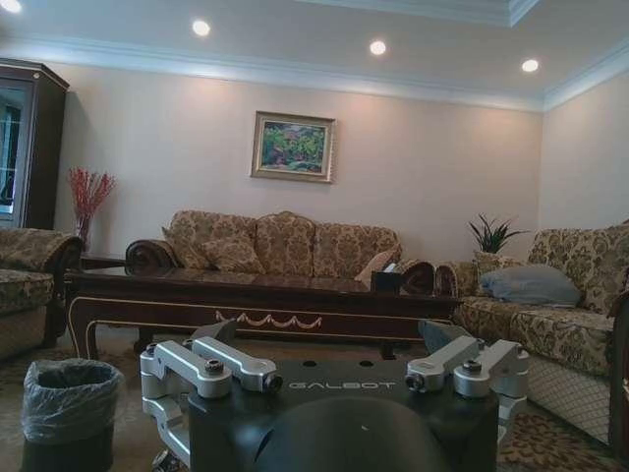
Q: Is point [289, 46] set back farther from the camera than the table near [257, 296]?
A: yes
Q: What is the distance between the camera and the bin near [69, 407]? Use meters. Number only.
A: 0.992
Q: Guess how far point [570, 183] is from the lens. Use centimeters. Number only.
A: 359.1
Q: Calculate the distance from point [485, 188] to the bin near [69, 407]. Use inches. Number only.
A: 155.1
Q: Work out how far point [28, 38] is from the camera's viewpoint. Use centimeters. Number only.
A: 360.9
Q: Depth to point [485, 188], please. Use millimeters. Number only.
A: 3943
